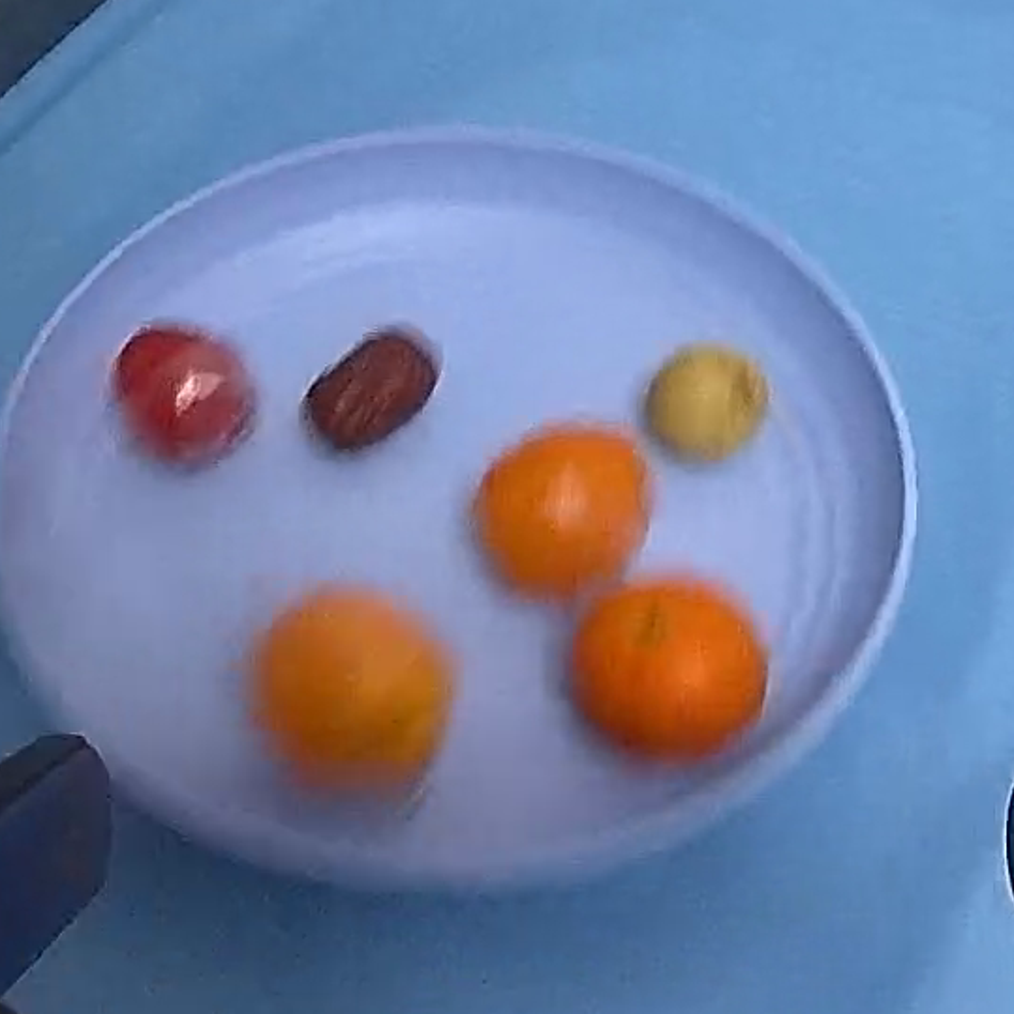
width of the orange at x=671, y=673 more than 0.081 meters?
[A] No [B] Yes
A
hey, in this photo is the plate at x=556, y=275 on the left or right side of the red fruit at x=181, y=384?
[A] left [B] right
B
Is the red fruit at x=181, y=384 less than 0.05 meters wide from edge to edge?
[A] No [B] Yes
B
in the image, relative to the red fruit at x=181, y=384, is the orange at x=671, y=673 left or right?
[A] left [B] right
B
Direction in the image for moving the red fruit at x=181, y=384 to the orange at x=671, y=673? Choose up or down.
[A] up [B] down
B
